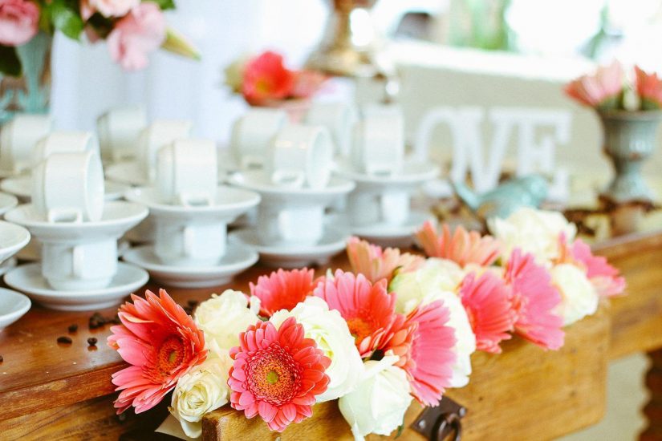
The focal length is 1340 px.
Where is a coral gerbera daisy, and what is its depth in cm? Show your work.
Position in the image: (154, 349)
Endpoints: (136, 413), (167, 293)
Size in the image = √((167 − 136)² + (413 − 293)²) = 124 px
True size ≈ 9.5 cm
Depth = focal length × true size ÷ size in the image = 1340 × 9.5 ÷ 124 = 102.7 cm
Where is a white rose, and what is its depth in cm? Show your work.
Position in the image: (328, 343)
Endpoints: (304, 301), (353, 389)
Size in the image = √((353 − 304)² + (389 − 301)²) = 101 px
True size ≈ 7.7 cm
Depth = focal length × true size ÷ size in the image = 1340 × 7.7 ÷ 101 = 102.2 cm
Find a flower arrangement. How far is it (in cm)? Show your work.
Position in the image: (270, 79)
Endpoints: (225, 74), (321, 86)
Size in the image = √((321 − 225)² + (86 − 74)²) = 97 px
True size ≈ 14.0 cm
Depth = focal length × true size ÷ size in the image = 1340 × 14.0 ÷ 97 = 193.4 cm
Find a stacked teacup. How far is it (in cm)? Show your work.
Position in the image: (75, 235)
Endpoints: (72, 139), (83, 309)
Size in the image = √((83 − 72)² + (309 − 139)²) = 170 px
True size ≈ 14.4 cm
Depth = focal length × true size ÷ size in the image = 1340 × 14.4 ÷ 170 = 113.5 cm
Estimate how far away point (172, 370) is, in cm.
101.9
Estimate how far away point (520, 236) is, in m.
1.311
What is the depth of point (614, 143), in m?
1.751
